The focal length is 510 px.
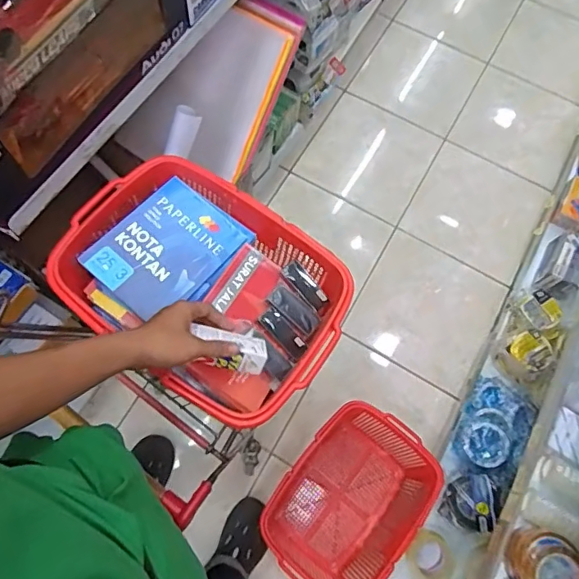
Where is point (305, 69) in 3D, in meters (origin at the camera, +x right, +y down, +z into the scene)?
(0.044, -0.632, 1.442)

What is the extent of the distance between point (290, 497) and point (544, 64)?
1646 mm

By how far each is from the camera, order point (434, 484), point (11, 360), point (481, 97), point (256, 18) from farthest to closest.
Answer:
point (481, 97) > point (434, 484) > point (256, 18) > point (11, 360)

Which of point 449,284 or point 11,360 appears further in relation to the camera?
point 449,284

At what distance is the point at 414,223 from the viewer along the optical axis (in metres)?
1.69

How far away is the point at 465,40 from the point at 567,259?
44.49 inches

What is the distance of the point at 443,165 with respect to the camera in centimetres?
173.5

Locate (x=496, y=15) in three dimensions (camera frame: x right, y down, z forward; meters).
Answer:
(0.840, -1.112, 2.061)

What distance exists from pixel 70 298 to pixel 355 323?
93.7cm

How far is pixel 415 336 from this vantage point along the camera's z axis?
1538mm

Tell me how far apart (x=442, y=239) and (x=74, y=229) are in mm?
1226

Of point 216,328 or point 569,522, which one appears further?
point 569,522

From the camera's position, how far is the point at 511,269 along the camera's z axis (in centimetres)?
158.7

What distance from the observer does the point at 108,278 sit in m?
0.76

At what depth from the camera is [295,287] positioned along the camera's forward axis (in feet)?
2.64

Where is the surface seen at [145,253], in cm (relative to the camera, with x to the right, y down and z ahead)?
(-22.1, -5.6, 77.6)

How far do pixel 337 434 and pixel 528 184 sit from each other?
100.7cm

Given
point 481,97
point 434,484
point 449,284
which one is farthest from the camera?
point 481,97

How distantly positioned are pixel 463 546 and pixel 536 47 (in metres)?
1.62

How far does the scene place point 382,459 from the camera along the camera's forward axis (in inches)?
54.79

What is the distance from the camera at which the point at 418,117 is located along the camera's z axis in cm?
178.2

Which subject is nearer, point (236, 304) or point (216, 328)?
point (216, 328)

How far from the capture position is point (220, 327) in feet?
2.29
